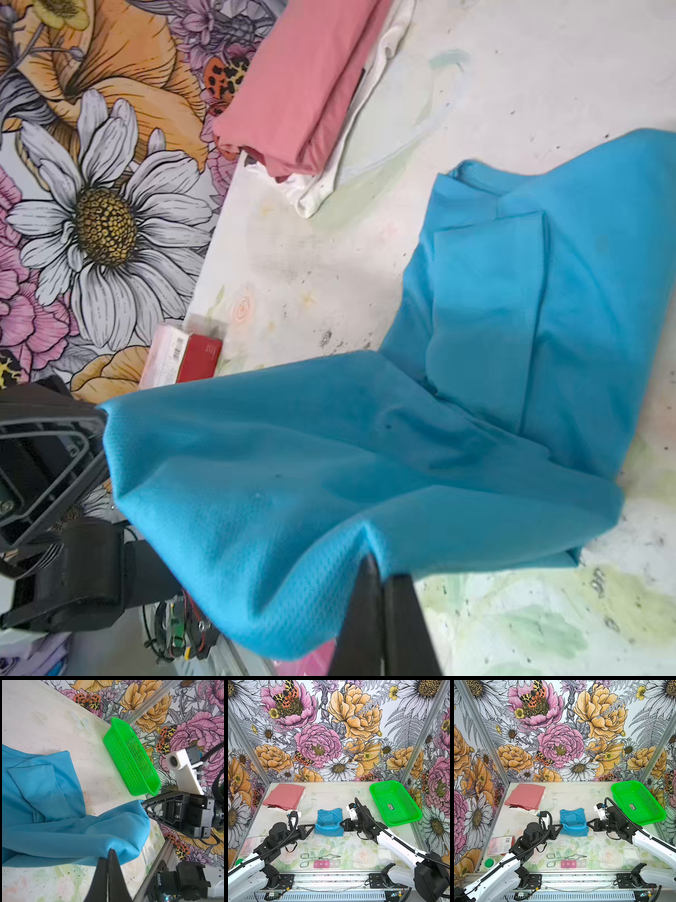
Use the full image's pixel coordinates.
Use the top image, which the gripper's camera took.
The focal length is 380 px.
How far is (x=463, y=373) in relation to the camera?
0.237 m

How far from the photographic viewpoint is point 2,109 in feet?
1.749

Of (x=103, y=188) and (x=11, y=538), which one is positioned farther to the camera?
(x=103, y=188)

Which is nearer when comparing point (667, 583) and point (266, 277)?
point (667, 583)

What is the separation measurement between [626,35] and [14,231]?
2.274ft

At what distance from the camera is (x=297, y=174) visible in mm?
438

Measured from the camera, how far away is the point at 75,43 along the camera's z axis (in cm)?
56.0

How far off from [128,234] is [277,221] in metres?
0.281

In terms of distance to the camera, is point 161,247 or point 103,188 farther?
point 161,247

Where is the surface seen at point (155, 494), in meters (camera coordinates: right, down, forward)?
(-0.057, 0.047, 0.127)

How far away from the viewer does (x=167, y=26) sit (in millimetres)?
615

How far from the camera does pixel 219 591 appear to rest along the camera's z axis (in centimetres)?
10.1

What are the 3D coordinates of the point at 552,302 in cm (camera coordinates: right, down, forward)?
(12.9, -2.0, 21.4)

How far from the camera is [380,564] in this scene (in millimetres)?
81

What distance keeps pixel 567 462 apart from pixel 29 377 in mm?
695

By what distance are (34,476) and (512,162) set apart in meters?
0.338

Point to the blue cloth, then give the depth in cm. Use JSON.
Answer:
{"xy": [438, 422], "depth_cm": 22.4}

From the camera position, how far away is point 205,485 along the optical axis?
0.416ft
